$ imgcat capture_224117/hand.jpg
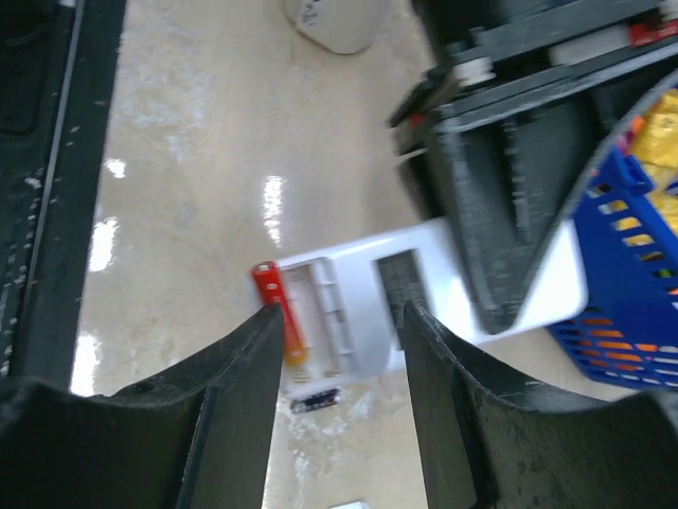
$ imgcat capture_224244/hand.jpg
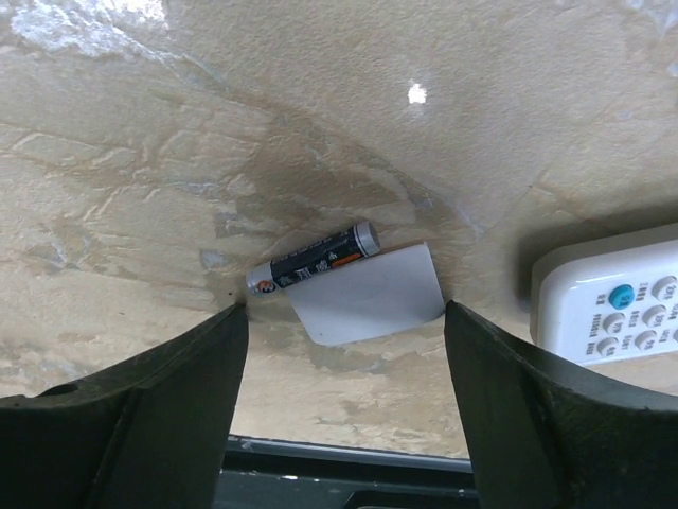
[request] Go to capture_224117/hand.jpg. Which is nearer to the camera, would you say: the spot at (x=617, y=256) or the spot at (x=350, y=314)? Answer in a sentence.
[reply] Between the spot at (x=350, y=314) and the spot at (x=617, y=256), the nearer to the camera turns out to be the spot at (x=350, y=314).
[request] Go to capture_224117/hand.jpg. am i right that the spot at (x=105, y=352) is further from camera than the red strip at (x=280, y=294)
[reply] yes
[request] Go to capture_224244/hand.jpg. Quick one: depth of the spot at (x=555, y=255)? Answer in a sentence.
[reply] The distance from the camera to the spot at (x=555, y=255) is 120 millimeters.
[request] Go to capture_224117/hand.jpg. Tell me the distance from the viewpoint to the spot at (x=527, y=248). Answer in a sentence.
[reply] The image puts the spot at (x=527, y=248) at a depth of 156 millimeters.
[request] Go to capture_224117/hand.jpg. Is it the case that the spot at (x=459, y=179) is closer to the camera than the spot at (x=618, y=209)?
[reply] yes
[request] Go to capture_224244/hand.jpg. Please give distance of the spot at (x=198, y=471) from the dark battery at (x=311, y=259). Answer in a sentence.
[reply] Taking depth into account, the spot at (x=198, y=471) and the dark battery at (x=311, y=259) are 63 millimeters apart.
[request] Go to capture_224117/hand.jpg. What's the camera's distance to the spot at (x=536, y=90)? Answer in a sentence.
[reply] The distance between the lens and the spot at (x=536, y=90) is 135 millimeters.
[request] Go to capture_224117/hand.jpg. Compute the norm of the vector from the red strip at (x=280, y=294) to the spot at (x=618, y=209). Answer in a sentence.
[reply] The straight-line distance between the red strip at (x=280, y=294) and the spot at (x=618, y=209) is 275 millimeters.
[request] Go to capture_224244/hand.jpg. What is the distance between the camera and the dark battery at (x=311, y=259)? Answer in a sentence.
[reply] The range from the camera to the dark battery at (x=311, y=259) is 127 millimeters.
